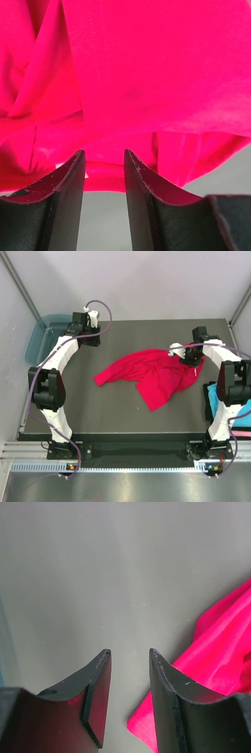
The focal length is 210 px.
am i left of the red t-shirt seen at (151, 73)
Answer: yes
What's the camera's distance to the red t-shirt seen at (151, 73)? [m]
Answer: 0.149m, roughly.
